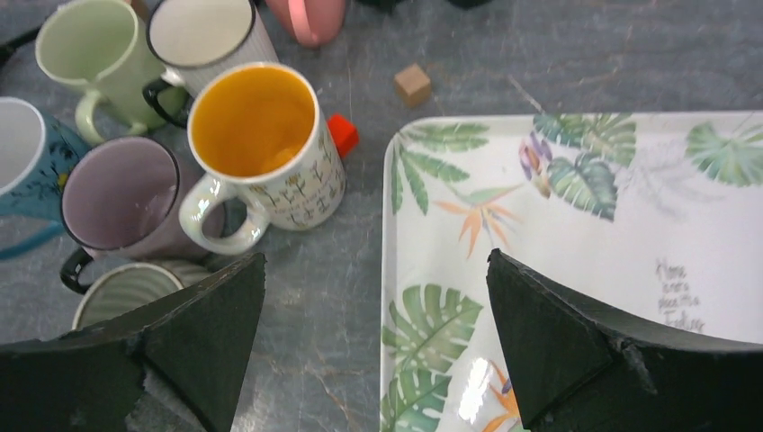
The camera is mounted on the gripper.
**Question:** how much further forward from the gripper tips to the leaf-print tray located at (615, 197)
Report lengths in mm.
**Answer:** 142

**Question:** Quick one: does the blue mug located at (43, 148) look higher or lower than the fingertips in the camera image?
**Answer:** higher

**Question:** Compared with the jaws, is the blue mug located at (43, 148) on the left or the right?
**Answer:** left

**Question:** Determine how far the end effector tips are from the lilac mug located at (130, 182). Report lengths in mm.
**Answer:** 276

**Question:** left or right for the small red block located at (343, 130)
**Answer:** left

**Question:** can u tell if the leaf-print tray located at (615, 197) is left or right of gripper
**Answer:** right

